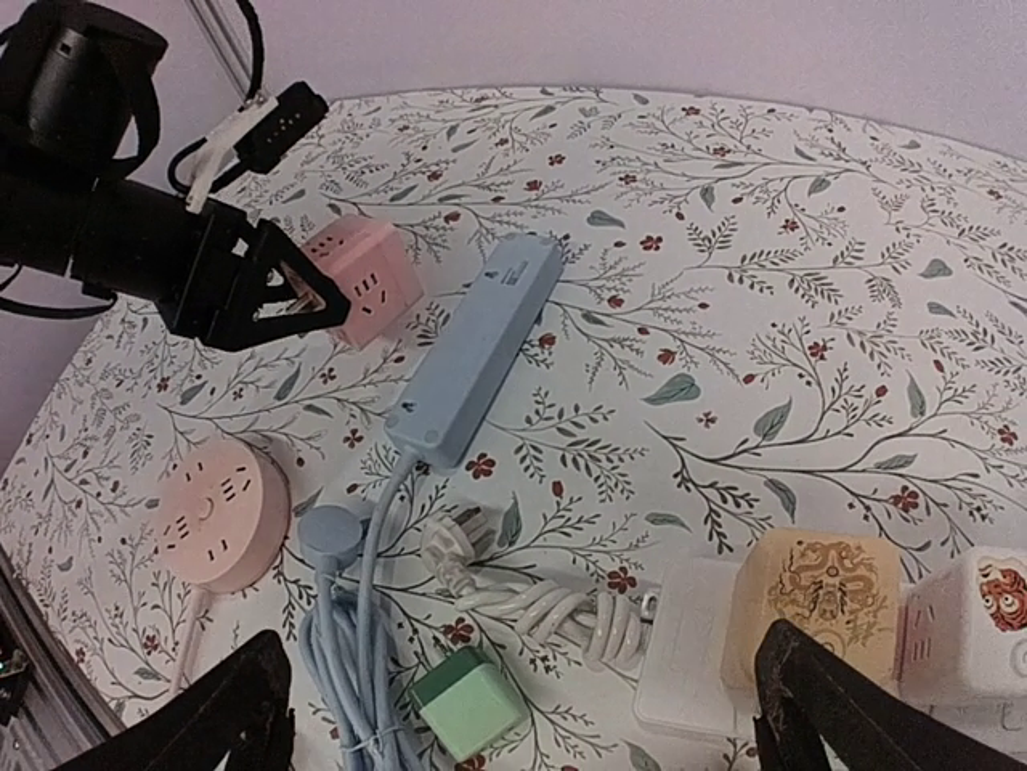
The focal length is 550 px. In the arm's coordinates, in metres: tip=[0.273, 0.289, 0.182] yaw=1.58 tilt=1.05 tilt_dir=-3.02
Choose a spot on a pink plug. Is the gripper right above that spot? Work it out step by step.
Pink plug: pixel (358, 249)
Where the gripper would land: (590, 694)
Error right in the image ≈ -0.107 m
Error up in the image ≈ 0.227 m
Image right, in the arm's axes = (cos(yaw), sin(yaw)) = (cos(1.58), sin(1.58)) = (-0.009, 1.000)
Image up, in the arm's axes = (-sin(yaw), cos(yaw)) = (-1.000, -0.009)
Move = error right · image right + error up · image up = -0.107 · (-0.009, 1.000) + 0.227 · (-1.000, -0.009) = (-0.226, -0.109) m
Target = tip + move = (0.273, 0.289) + (-0.226, -0.109) = (0.047, 0.180) m
Length of the move = √((-0.226)² + (-0.109)²) = 0.251 m
Lined up (within 0.02 m)? 0.251 ≥ 0.02, so no
